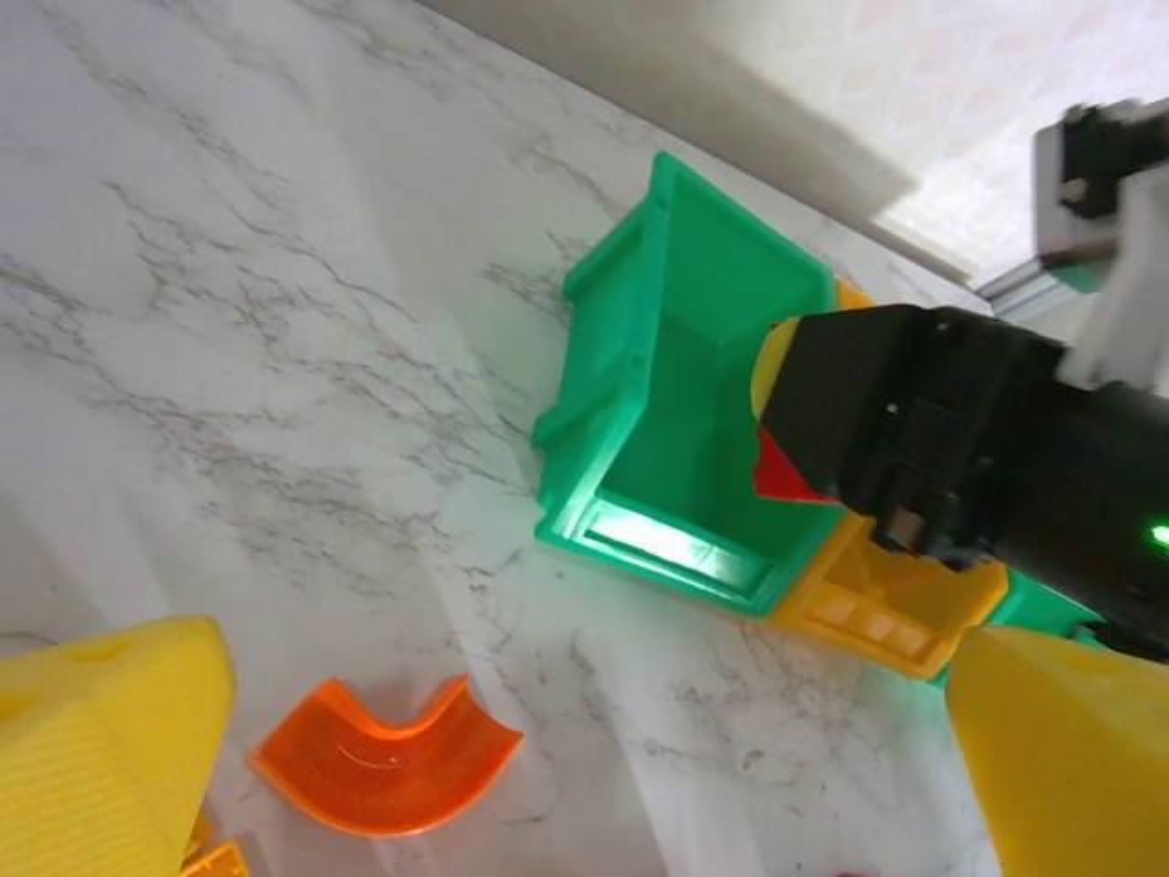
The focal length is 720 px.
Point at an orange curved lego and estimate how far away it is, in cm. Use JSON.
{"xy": [371, 777], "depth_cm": 22.4}
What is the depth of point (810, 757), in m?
0.35
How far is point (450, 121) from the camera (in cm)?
37.2
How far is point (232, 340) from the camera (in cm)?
26.5
